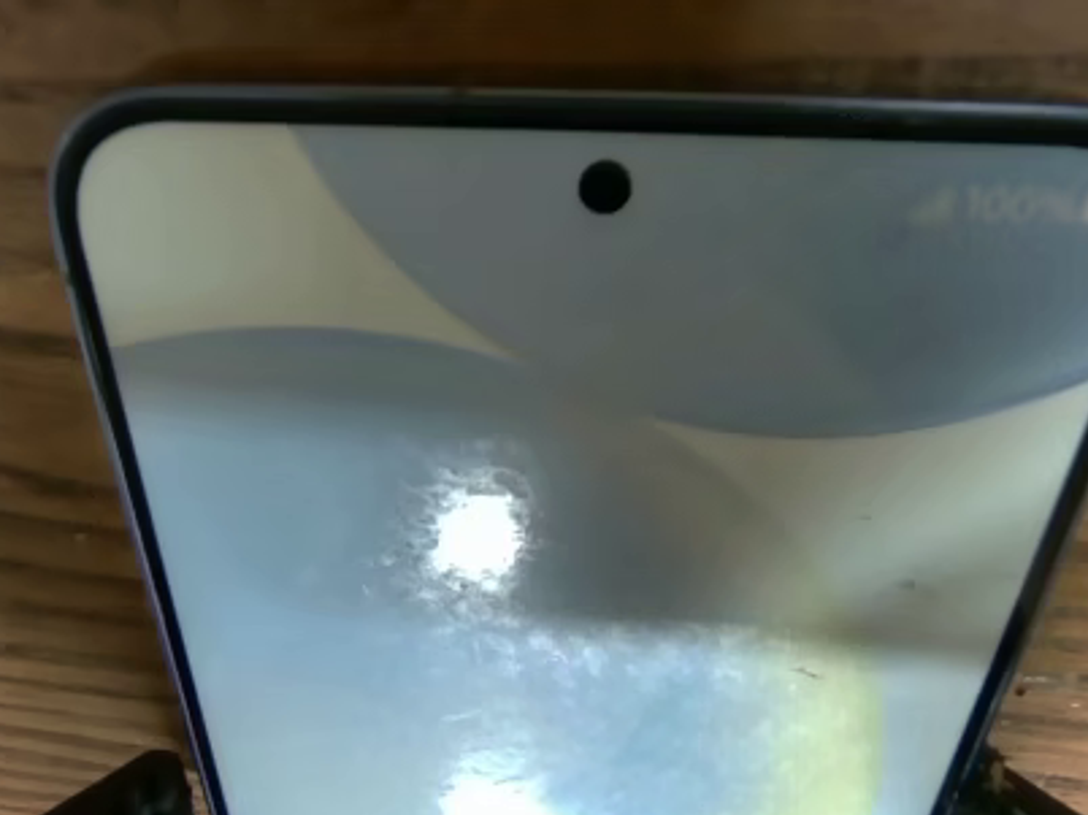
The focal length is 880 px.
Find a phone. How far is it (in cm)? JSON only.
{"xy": [613, 388], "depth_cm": 6.9}
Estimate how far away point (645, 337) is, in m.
0.07
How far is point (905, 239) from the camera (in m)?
0.06
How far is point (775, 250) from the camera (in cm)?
6.3
